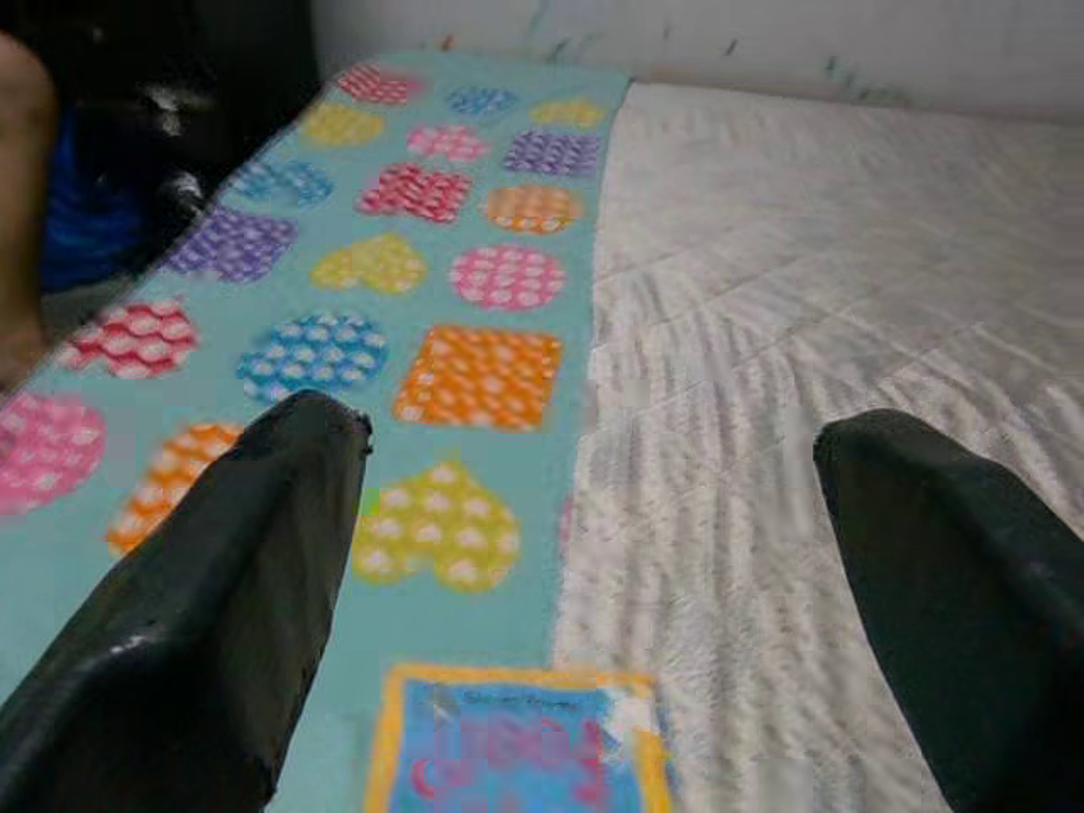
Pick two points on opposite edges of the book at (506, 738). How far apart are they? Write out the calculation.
Real size ≈ 15.0 cm
Edge pixels: (375, 738), (661, 738)
Apparent size = 661 - 375 = 286 px
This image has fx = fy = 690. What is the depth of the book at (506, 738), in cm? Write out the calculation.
Distance = focal length * real size / apparent size = 690 * 15.0 / 286 = 36.2 cm
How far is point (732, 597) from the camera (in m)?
0.432
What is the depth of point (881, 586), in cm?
8.6
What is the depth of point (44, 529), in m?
0.440
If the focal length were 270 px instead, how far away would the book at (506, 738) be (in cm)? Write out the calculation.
Distance = focal length * real size / apparent size = 270 * 15.0 / 286 = 14.2 cm
